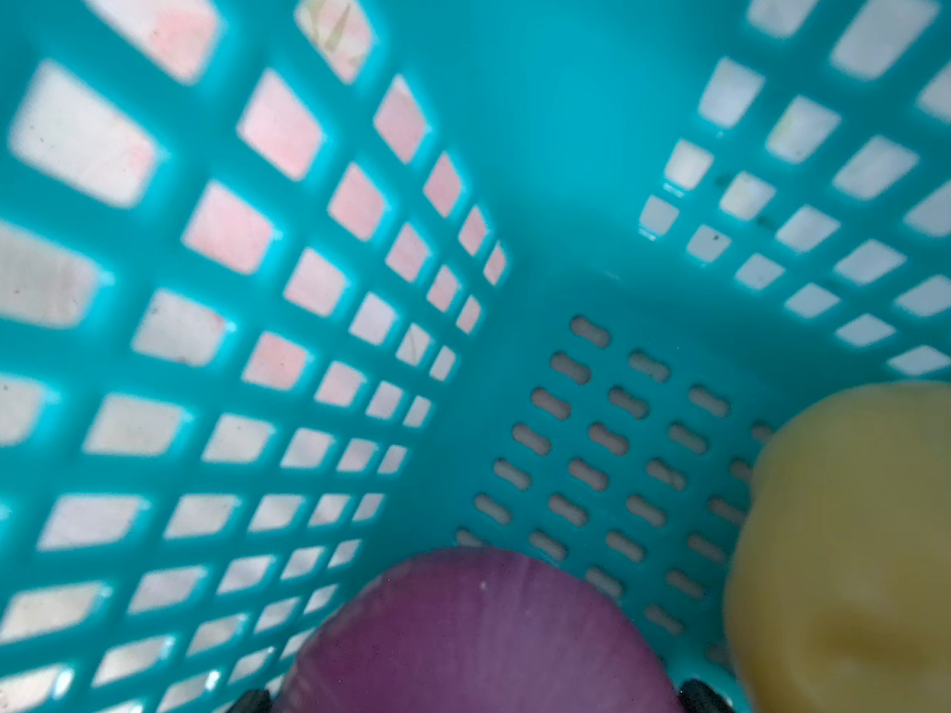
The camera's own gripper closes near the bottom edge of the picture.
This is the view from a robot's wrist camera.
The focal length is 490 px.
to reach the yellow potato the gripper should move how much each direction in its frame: Right: 2.5 inches, up: 1.5 inches, back: 0.6 inches
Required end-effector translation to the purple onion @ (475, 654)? Right: 0.1 inches, up: 1.1 inches, back: 0.4 inches
